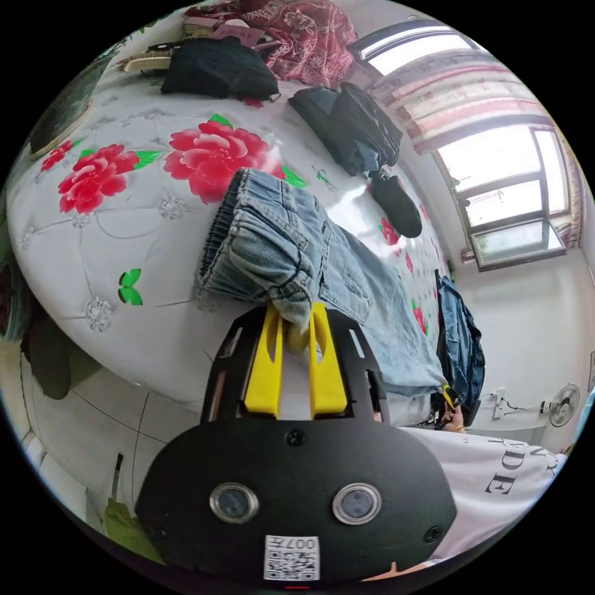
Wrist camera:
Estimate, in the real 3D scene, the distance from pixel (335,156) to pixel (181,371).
561 millimeters
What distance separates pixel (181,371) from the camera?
136 millimeters
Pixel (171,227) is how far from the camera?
147 millimeters
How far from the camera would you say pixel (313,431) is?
48 millimeters
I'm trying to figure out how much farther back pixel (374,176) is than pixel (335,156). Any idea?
131 millimeters
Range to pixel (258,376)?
72 millimeters
